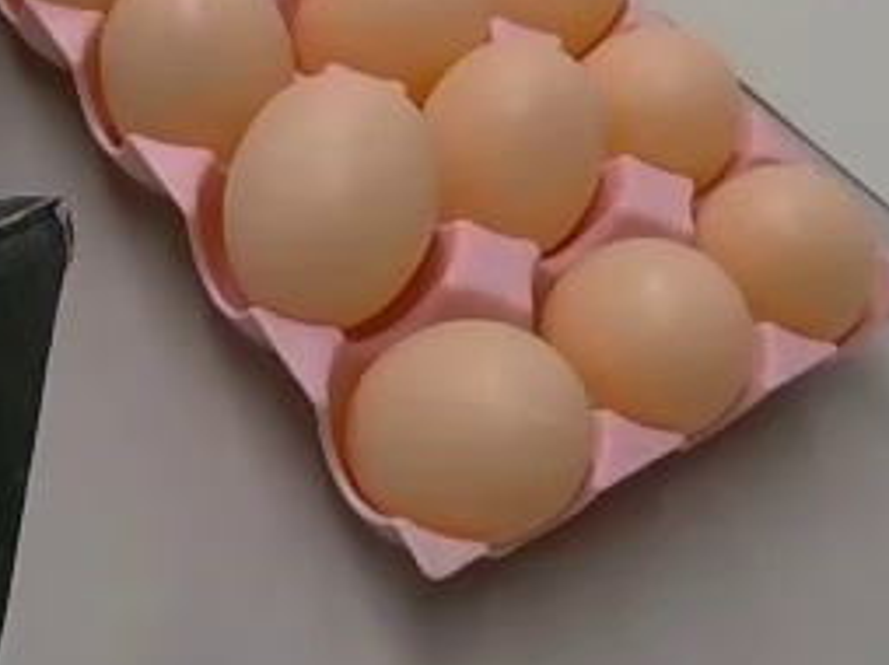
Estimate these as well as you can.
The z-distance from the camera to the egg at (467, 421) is 9in.
